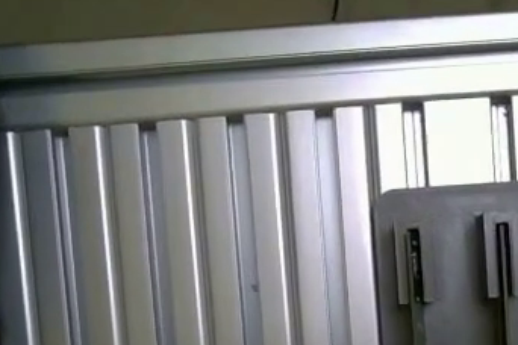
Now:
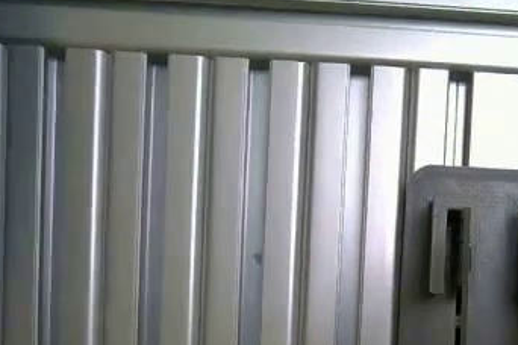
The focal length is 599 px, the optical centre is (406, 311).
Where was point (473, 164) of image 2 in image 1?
[431, 183]
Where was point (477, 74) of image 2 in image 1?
[427, 103]
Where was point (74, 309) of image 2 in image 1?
out of view
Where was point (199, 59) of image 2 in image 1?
[182, 122]
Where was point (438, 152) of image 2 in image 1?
[401, 175]
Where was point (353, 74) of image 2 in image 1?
[318, 117]
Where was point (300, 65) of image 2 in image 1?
[270, 116]
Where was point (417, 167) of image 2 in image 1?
[382, 191]
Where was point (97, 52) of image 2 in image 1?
[95, 127]
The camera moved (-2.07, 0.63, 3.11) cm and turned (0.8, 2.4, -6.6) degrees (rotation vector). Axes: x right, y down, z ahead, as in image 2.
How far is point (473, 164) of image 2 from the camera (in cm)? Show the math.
In image 1: (431, 183)
Lens distortion: small
Corrected for the turn = (431, 183) rotated by (-0.8, -2.4, 6.6) degrees = (420, 194)
Disparity in x = 420 - 473 = -53 px
Pixels from centre = 420 - 406 = 14 px
Depth = (focal length * move right - pixels from centre * move ahead) / disparity = (599 * (-2.07) - 14 * 3.11) / (-53) = (-1239.93 - 43.54) / (-53) = -1283.47 / (-53) = 24.2 cm
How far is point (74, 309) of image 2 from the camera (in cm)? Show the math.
In image 1: out of view, so can't triangulate
Depth by eye ~ 23.8 cm
